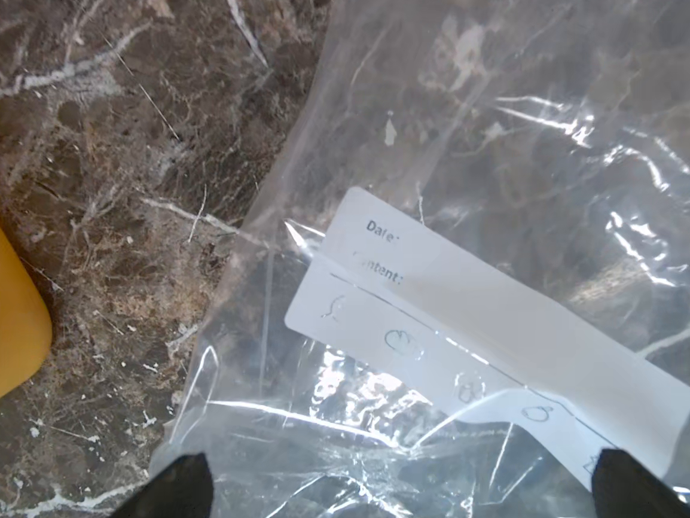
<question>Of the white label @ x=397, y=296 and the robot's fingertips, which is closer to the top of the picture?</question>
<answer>the white label @ x=397, y=296</answer>
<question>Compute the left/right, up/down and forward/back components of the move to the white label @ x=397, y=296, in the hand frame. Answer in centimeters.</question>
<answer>left: 0.2 cm, up: 0.7 cm, forward: 6.0 cm</answer>
